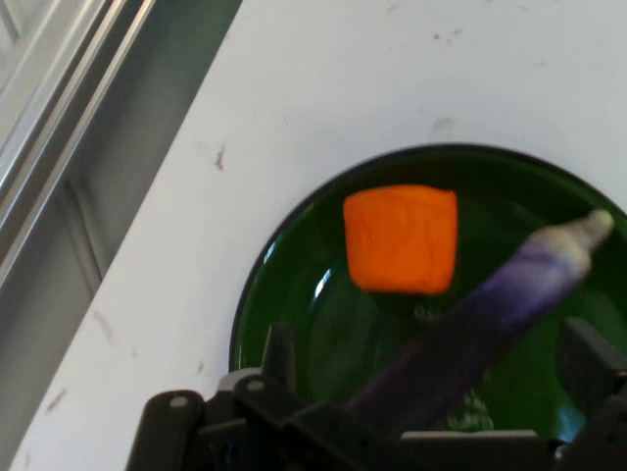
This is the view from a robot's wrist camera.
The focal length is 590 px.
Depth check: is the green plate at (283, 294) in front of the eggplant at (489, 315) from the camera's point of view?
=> no
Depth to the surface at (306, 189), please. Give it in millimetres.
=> 372mm from the camera.
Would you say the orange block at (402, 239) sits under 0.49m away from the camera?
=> yes
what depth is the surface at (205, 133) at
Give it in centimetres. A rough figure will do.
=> The surface at (205, 133) sits about 40cm away.
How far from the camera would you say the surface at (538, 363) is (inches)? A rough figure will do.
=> Looks like 12in.
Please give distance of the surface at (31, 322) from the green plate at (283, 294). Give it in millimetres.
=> ~451mm
